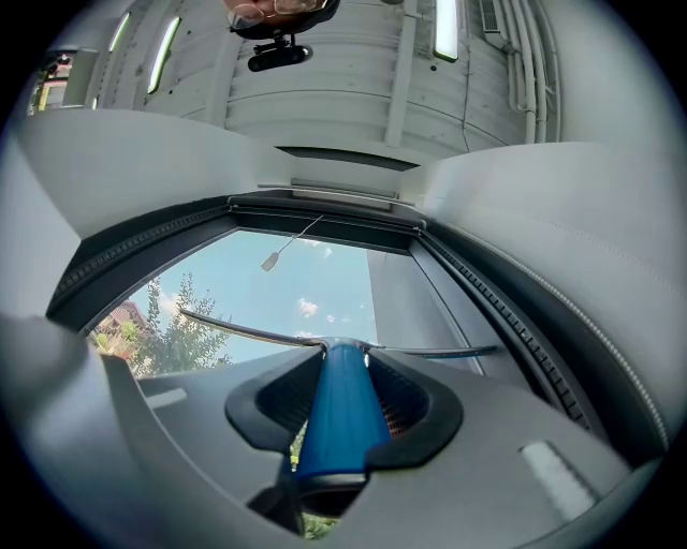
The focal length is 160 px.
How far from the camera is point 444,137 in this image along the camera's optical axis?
1068mm

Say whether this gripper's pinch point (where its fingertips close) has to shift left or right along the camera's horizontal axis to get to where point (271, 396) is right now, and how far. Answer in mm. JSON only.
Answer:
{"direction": "left", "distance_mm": 26}

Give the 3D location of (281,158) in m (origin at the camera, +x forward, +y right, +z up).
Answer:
(0.803, -0.380, 0.664)

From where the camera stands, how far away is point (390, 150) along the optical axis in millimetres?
1029

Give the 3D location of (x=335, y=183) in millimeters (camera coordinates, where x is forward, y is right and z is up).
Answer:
(1071, -78, 621)

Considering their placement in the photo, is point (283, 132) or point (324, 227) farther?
point (283, 132)

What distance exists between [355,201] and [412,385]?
3.932 feet

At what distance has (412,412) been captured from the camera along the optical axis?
0.060m

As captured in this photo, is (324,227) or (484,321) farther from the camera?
(324,227)

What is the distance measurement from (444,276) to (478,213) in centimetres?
18.5

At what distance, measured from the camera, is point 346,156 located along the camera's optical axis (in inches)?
43.22

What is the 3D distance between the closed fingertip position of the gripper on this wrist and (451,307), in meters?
0.262

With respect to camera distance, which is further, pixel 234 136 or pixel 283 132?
pixel 283 132

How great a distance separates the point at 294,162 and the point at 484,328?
130.3 centimetres

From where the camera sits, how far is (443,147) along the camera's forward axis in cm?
110.9

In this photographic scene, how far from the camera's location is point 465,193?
14.24 inches

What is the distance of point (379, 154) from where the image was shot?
1.052 metres

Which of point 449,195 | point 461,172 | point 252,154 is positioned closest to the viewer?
point 461,172

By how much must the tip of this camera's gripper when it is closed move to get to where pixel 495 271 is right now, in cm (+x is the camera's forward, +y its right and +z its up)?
(11.8, 26.7, 5.1)

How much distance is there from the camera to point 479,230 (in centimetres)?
31.2

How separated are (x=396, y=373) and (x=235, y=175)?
2.475 ft

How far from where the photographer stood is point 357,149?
104.3cm

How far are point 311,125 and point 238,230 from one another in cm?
124.9

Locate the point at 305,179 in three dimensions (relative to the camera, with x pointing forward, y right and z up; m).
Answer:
(1.064, -0.297, 0.662)

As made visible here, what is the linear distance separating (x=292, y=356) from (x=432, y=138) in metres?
1.758

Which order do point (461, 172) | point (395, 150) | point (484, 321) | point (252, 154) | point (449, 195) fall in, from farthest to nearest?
point (395, 150), point (252, 154), point (449, 195), point (461, 172), point (484, 321)

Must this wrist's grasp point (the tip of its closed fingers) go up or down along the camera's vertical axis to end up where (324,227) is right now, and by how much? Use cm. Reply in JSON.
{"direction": "up", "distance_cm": 19.0}
